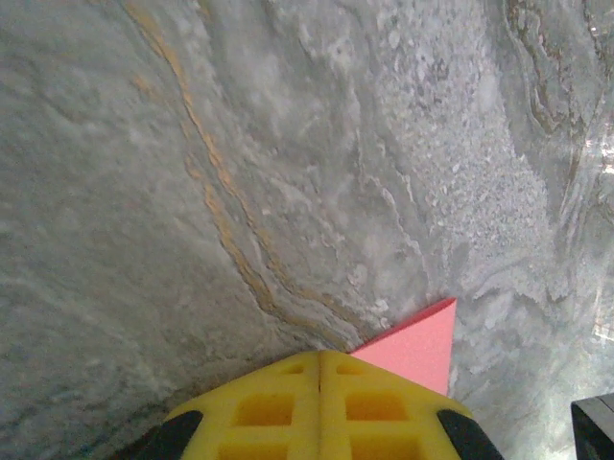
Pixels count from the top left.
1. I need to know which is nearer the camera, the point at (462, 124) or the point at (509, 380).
point at (462, 124)
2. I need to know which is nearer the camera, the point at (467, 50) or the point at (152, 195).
point at (152, 195)
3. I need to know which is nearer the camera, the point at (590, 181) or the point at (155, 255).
point at (155, 255)
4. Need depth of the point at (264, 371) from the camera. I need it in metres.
0.078
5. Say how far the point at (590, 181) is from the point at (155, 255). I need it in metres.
0.230
